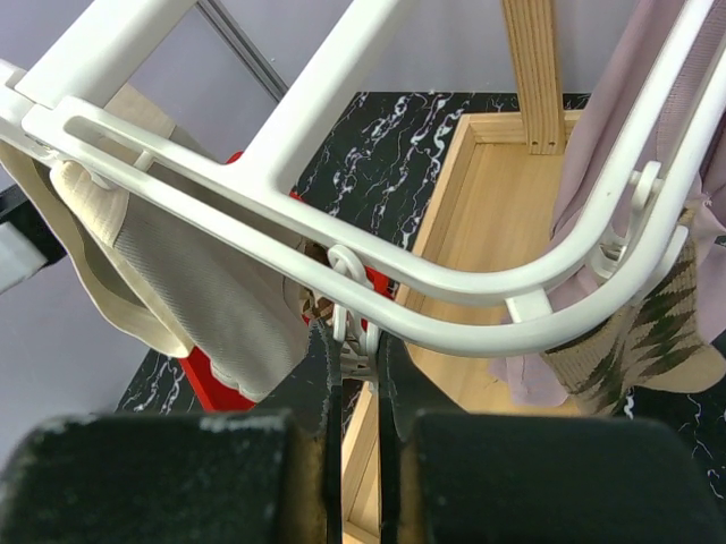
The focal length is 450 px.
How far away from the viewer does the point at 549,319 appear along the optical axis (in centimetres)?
10.2

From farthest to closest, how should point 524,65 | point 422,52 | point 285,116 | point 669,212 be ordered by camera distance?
1. point 422,52
2. point 524,65
3. point 285,116
4. point 669,212

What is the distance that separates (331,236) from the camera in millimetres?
116

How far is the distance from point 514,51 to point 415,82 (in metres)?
0.314

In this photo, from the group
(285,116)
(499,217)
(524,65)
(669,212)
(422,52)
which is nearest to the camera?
(669,212)

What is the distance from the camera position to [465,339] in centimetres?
10.1

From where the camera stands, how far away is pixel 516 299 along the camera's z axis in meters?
0.106

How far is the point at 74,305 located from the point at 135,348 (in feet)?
0.465

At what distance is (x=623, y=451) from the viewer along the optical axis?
3.3 cm

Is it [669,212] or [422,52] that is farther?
[422,52]

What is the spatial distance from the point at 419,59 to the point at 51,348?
761 mm

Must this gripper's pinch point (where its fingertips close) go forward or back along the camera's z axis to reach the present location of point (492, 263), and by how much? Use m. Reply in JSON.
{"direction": "forward", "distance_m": 0.417}

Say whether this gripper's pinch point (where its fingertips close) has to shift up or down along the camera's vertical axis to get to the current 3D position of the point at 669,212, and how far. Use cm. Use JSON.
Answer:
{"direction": "up", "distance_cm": 3.5}

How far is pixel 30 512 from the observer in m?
0.030

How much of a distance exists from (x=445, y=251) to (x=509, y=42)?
256 mm

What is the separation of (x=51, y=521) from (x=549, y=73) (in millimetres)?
553

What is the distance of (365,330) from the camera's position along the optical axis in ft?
0.421

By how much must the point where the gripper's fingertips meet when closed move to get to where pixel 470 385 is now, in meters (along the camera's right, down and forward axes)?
(0.121, 0.107, 0.364)

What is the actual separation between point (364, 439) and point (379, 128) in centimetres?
51.9

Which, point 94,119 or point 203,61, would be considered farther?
point 203,61

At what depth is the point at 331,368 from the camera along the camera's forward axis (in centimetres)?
10.3

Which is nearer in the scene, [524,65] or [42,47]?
[524,65]

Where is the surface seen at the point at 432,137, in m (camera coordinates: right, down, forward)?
(0.105, -0.223, 0.712)

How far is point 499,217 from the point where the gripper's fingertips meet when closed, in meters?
0.485

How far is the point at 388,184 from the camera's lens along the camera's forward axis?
2.333ft

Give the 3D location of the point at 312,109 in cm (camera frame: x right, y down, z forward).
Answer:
(-1.6, -5.0, 13.2)

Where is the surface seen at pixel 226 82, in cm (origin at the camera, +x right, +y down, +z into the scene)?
(-27.1, -37.4, 84.6)
